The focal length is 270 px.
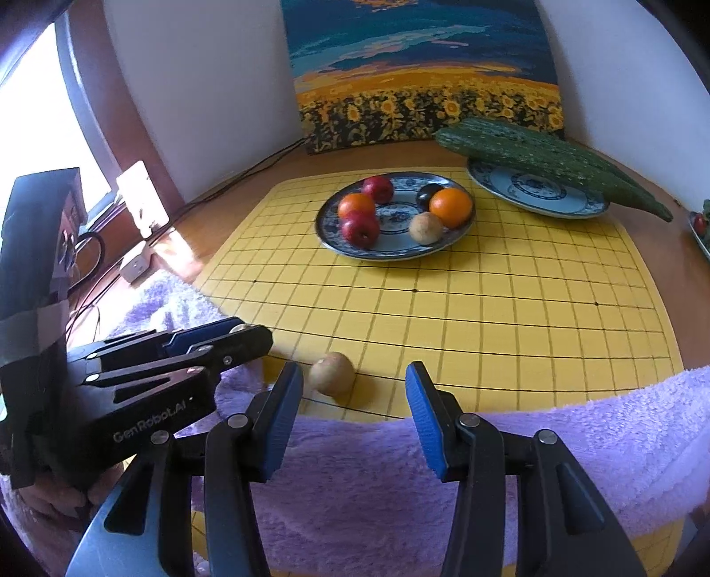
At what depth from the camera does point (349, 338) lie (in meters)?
0.175

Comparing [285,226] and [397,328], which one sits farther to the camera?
[285,226]

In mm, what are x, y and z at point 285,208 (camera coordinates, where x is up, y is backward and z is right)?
(112, -321, -88)

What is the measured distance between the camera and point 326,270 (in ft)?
0.734

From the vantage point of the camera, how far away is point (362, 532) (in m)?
0.084

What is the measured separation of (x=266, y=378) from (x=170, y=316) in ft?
0.450

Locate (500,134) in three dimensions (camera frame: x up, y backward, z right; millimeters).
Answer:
(200, -256, 177)

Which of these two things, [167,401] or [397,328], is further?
[397,328]

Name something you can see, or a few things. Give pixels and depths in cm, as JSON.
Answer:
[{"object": "big green gourd", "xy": [546, 160], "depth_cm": 20.0}]

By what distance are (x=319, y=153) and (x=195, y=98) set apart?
30.4 cm

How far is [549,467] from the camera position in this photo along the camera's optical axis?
4.9 centimetres

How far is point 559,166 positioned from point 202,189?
635 mm

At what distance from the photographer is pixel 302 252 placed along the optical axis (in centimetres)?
24.8

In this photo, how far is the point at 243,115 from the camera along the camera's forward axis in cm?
44.1

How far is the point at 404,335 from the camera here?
167 mm

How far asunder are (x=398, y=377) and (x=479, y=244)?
0.425ft

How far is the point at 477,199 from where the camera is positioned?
249mm
